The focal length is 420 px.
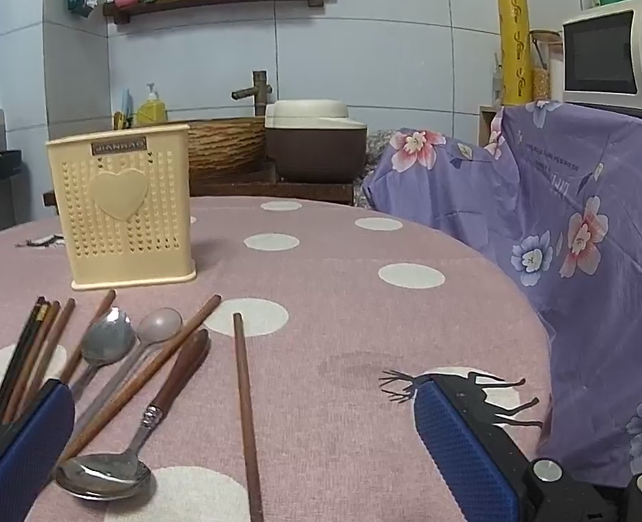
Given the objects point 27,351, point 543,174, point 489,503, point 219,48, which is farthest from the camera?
point 219,48

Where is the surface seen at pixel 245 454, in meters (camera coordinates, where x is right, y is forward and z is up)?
(-0.036, 0.202, -0.101)

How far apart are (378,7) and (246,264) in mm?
1148

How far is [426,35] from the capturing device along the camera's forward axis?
124.0 cm

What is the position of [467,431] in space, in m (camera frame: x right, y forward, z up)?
(0.034, 0.086, -0.038)

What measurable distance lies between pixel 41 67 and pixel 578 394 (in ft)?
4.71

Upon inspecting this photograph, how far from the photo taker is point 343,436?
22.0 centimetres

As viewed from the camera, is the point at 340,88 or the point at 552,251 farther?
the point at 340,88

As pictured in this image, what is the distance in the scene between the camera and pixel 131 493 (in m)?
0.15

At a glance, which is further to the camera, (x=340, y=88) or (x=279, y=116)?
(x=340, y=88)

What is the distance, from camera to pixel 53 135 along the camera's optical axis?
0.95 metres

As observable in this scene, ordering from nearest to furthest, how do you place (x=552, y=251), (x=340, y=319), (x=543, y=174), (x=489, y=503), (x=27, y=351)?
(x=489, y=503) → (x=27, y=351) → (x=340, y=319) → (x=552, y=251) → (x=543, y=174)

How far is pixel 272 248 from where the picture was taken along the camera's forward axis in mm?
514

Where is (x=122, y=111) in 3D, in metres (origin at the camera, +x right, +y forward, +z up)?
(-0.670, 1.282, 0.526)

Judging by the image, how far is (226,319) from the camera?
34.4 cm

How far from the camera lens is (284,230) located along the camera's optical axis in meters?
0.59

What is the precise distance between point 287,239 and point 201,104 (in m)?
0.96

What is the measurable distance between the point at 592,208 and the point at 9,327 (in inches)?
35.93

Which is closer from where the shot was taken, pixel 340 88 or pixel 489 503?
pixel 489 503

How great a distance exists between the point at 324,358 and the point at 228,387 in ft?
0.24

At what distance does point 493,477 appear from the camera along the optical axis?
71 millimetres

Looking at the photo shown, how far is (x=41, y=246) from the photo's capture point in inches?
20.01

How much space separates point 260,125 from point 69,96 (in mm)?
590
